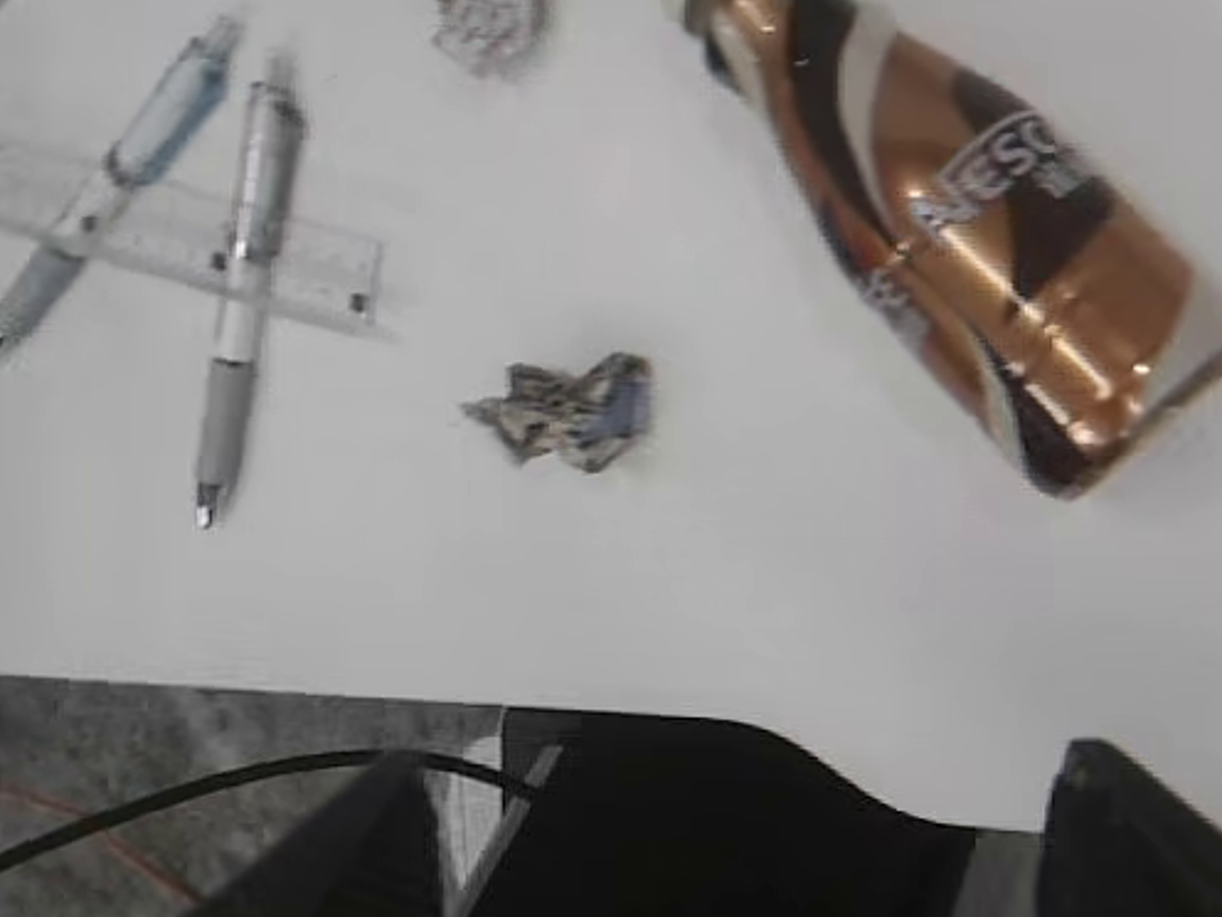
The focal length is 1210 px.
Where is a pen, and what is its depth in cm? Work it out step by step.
Position in the image: (277, 129)
Endpoints: (217, 515), (285, 57)
Size in the image = √((285 − 217)² + (515 − 57)²) = 463 px
True size ≈ 14.2 cm
Distance from the camera = focal length × true size / size in the image = 1210 × 14.2 / 463 = 37.1 cm
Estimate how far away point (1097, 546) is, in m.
0.308
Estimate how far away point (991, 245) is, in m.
0.253
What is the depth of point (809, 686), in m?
0.336
